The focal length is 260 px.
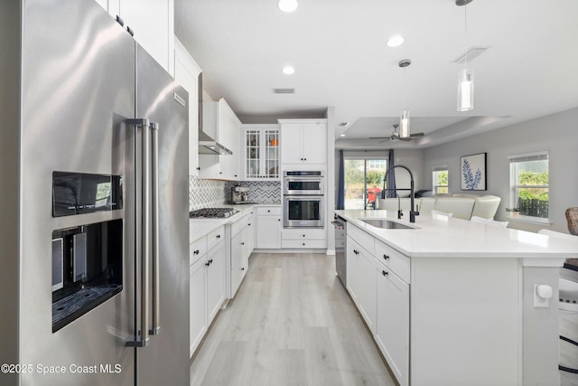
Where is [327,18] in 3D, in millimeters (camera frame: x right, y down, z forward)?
(328, -1488, 2180)

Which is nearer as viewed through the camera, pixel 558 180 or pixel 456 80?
pixel 456 80

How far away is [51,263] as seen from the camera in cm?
55

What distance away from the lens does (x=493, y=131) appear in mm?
6207

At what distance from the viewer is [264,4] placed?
6.64ft

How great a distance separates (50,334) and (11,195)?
298mm

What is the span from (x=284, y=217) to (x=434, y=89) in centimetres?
313

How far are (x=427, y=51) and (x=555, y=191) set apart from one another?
430cm

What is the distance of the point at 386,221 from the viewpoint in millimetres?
2682

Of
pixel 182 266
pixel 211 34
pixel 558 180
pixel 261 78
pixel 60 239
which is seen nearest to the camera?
pixel 60 239

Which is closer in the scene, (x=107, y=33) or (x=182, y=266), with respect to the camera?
(x=107, y=33)

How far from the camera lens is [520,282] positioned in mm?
1295

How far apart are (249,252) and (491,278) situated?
314 cm

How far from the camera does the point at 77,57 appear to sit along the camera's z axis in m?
0.61

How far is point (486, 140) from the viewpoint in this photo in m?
6.43

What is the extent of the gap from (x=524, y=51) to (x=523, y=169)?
3.93 metres

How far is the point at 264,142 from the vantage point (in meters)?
4.86

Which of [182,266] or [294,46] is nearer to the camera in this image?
[182,266]

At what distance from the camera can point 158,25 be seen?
1.37m

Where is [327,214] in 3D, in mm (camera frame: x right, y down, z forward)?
(684, 386, 4547)

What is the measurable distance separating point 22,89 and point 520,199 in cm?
753

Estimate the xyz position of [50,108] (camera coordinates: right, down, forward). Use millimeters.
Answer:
(-503, -177, 538)

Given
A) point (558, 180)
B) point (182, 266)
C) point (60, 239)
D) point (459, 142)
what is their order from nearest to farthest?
point (60, 239), point (182, 266), point (558, 180), point (459, 142)
